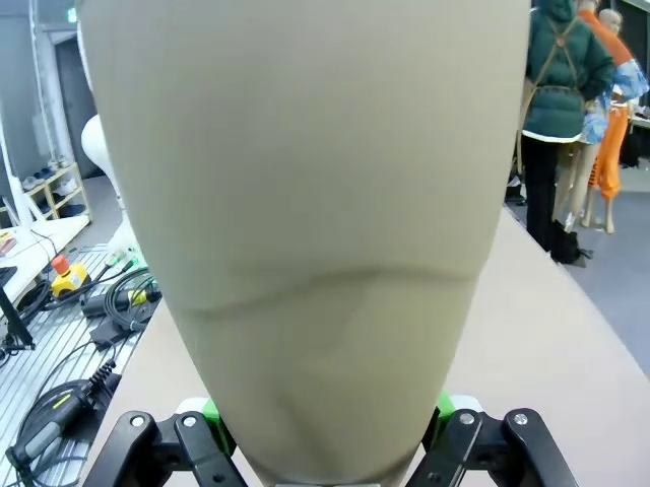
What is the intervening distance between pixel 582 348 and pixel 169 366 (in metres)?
0.482

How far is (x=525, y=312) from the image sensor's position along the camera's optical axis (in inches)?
16.36

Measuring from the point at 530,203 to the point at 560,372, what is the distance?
5.651 feet

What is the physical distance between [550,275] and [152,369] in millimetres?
547

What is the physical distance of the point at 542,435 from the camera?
8.0 cm

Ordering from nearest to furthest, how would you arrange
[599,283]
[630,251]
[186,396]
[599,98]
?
[186,396]
[599,98]
[599,283]
[630,251]

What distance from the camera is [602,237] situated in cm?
211.8

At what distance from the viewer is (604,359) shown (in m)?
0.330

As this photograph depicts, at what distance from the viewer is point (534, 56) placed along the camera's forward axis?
1306mm

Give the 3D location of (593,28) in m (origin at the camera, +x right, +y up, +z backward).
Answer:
(1.309, 1.123, -1.202)

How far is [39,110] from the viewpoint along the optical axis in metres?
2.487

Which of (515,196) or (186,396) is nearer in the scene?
(186,396)

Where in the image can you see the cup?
[316, 203]

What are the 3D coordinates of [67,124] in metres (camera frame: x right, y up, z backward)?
(-3.394, 1.740, -3.748)

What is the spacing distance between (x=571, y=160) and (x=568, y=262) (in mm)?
614

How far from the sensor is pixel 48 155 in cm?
271.5

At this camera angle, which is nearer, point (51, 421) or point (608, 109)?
point (51, 421)

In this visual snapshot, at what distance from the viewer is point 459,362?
0.363m
